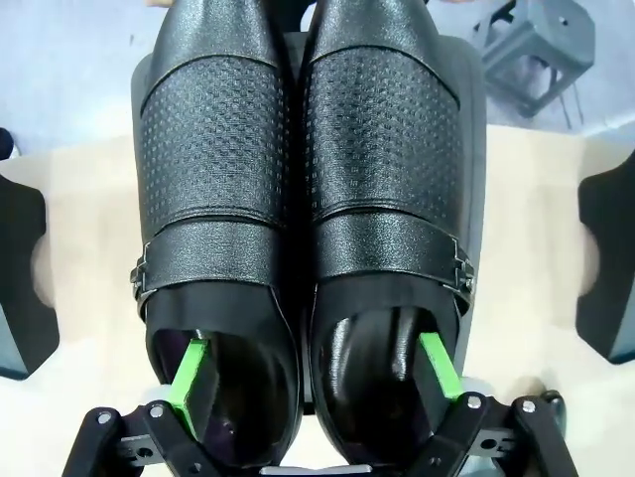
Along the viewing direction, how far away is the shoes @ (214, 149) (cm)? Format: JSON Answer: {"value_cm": 13}
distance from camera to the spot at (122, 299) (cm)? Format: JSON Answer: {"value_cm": 30}
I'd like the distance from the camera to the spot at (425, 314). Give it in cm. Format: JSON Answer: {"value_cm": 12}
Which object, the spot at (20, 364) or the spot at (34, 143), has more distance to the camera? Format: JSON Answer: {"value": "spot at (34, 143)"}
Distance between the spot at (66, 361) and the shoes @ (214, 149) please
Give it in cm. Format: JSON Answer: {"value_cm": 32}
